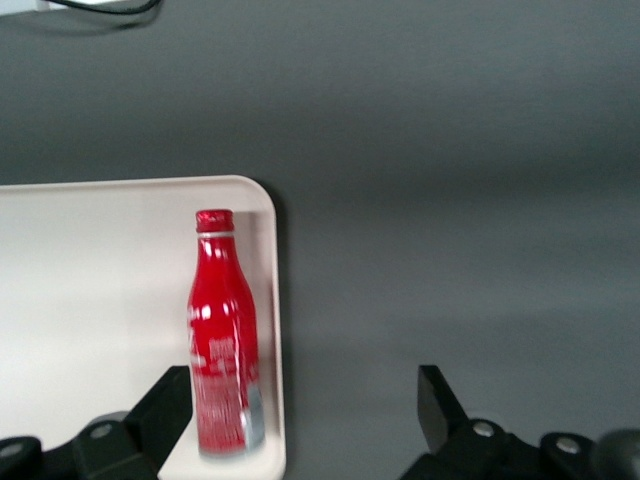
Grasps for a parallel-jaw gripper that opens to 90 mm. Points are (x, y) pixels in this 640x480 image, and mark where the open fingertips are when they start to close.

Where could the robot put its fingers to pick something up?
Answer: [[184, 338], [274, 337]]

